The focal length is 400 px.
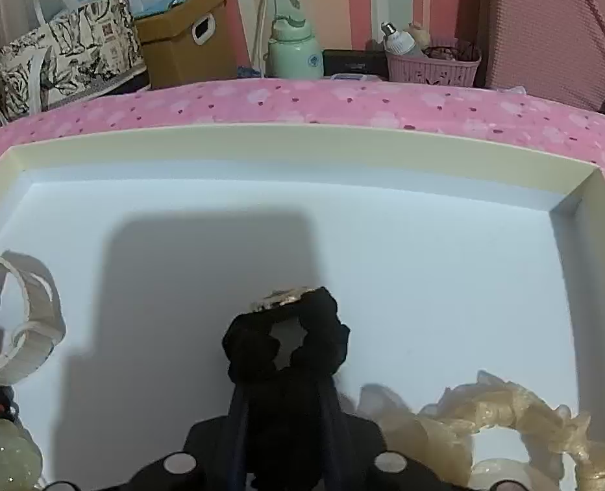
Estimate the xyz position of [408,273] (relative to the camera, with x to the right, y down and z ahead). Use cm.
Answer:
(4.2, 1.1, 15.5)

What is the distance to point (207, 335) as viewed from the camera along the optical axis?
14.6cm

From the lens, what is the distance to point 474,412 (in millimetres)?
107

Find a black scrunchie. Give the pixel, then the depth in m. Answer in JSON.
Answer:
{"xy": [287, 335], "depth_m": 0.137}

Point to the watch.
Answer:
(19, 312)

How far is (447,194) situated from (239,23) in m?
0.818

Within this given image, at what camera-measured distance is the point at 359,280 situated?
0.510ft

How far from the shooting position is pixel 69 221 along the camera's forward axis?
0.194 m

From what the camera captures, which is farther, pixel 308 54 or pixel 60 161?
pixel 308 54

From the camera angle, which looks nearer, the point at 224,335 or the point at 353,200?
the point at 224,335

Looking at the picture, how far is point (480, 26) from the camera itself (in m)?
0.705

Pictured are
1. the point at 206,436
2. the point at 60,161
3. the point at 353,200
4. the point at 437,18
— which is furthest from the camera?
the point at 437,18

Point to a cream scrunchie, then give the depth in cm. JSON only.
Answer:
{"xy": [531, 422], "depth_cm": 10.2}

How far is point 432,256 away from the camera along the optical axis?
0.522ft

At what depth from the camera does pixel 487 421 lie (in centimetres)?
10.6

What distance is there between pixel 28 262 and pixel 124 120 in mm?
117

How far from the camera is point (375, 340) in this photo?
0.140m

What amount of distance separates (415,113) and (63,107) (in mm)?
283

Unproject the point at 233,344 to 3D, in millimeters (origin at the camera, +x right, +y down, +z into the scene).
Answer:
(-23, 33, 129)

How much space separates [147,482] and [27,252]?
177mm
